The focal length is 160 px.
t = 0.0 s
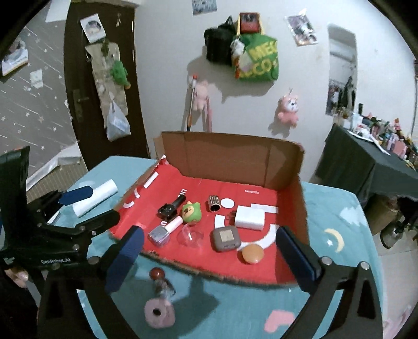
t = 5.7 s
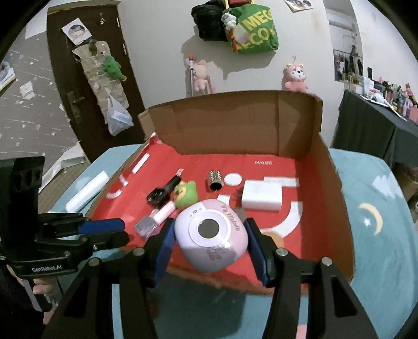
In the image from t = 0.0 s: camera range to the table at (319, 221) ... 303 millimetres
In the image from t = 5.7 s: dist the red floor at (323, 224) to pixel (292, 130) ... 180 millimetres
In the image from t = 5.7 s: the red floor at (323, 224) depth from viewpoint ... 163 millimetres
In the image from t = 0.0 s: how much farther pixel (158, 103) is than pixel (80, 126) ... 559 millimetres
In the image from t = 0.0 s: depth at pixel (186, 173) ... 456 millimetres
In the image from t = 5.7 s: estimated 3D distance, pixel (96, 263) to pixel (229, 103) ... 296 millimetres
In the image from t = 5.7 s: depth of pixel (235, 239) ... 95 millimetres
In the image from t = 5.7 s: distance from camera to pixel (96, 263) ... 61 millimetres
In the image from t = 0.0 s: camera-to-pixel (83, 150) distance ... 888 millimetres
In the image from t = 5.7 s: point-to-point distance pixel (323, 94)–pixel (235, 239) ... 1346 millimetres
